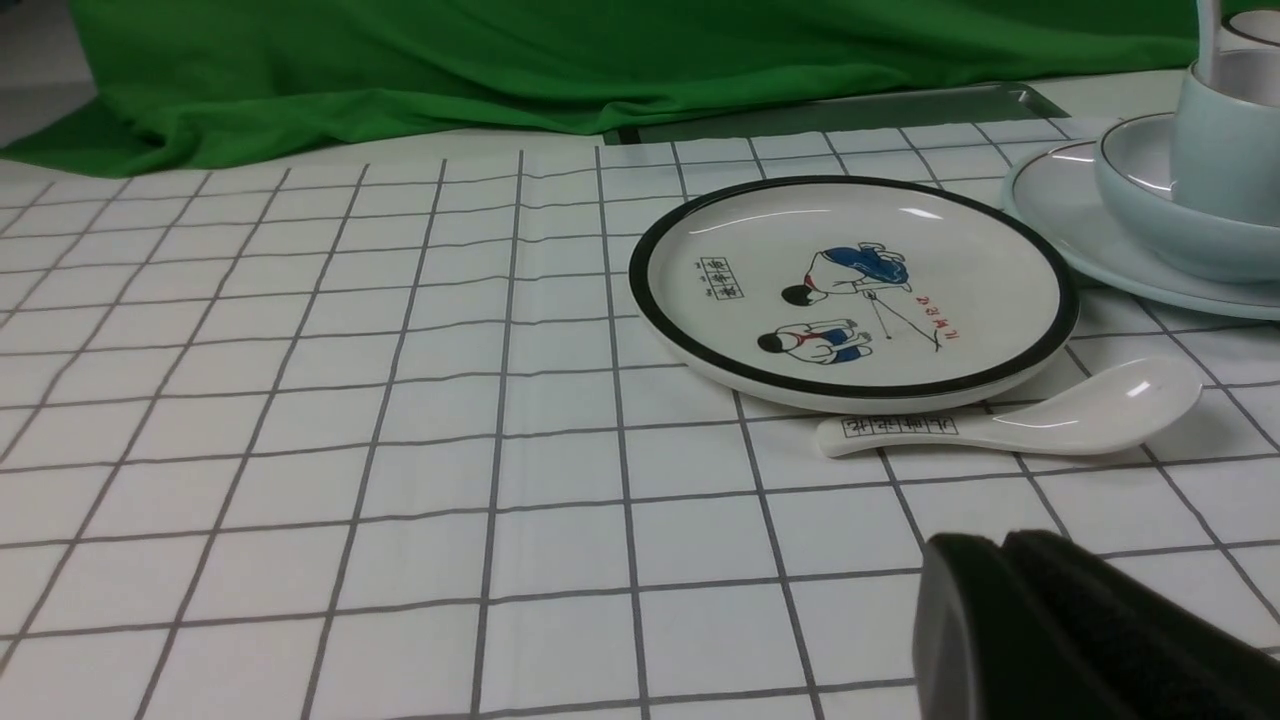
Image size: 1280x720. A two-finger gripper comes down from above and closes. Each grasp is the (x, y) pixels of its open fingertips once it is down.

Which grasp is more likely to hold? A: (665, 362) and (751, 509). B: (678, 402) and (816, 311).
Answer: B

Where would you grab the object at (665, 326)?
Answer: [[858, 314], [996, 433]]

